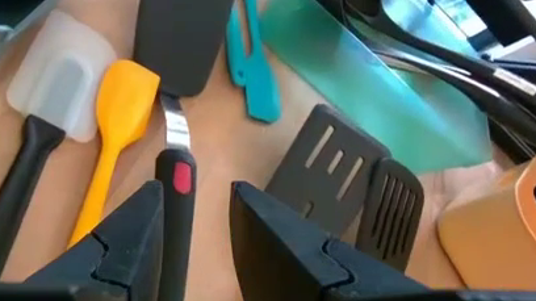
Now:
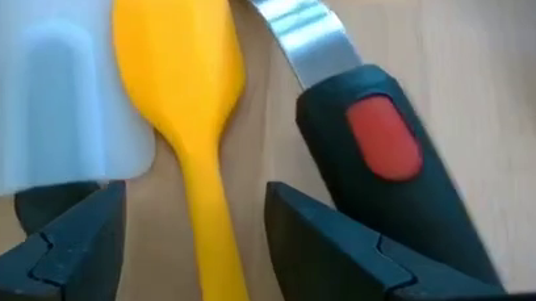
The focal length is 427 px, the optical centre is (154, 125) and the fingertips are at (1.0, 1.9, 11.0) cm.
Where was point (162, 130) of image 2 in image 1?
[101, 130]
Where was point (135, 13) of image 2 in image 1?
[116, 78]
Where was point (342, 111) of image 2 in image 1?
[174, 161]
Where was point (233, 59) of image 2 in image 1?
[143, 125]
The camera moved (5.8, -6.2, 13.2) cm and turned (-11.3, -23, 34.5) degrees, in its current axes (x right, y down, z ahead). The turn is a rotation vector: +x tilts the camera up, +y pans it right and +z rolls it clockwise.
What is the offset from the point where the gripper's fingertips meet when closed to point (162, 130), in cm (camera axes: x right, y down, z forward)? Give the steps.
Same point in image 1: (101, 130)
Lens distortion: small
With the camera's turn undone = (101, 130) rotated by (11.3, 23, -34.5) degrees = (253, 26)
Shift in y = 26 − 130 = -104 px
Pixels from centre = 26 − 125 = -99 px
Depth = (focal length × move down − pixels from centre × move ahead) / shift = (427 × (-6.2) − (-99) × 13.2) / (-104) = (-2647.4 − (-1306.8)) / (-104) = -1340.6 / (-104) = 12.9 cm
Right of the camera = (x − centre x) × depth / focal length = (162 − 154) × 12.9 / 427 = 0.2 cm
Down from the camera = (y − centre y) × depth / focal length = (130 − 125) × 12.9 / 427 = 0.2 cm
From the fingertips = (right, down, depth) − fingertips = (0.2, 0.2, 12.9) − (1.0, 1.9, 11.0) = (-0.8, -1.7, 1.9) cm
If I closed now, would that point be between the fingertips? no
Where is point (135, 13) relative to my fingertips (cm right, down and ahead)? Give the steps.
Same point in image 1: (116, 78)
Lens distortion: small
With the camera's turn undone = (116, 78) rotated by (11.3, 23, -34.5) degrees = (235, -29)
Shift in x = 235 − 135 = 100 px
Pixels from centre = 235 − 154 = 81 px
Depth = (focal length × move right − pixels from centre × move ahead) / shift = (427 × 5.8 − 81 × 13.2) / 100 = (2476.6 − 1069.2) / 100 = 1407.4 / 100 = 14.1 cm
Right of the camera = (x − centre x) × depth / focal length = (135 − 154) × 14.1 / 427 = -0.6 cm
Down from the camera = (y − centre y) × depth / focal length = (13 − 125) × 14.1 / 427 = -3.7 cm
From the fingertips = (right, down, depth) − fingertips = (-0.6, -3.7, 14.1) − (1.0, 1.9, 11.0) = (-1.6, -5.6, 3.1) cm
If I closed now, would that point be between the fingertips? no
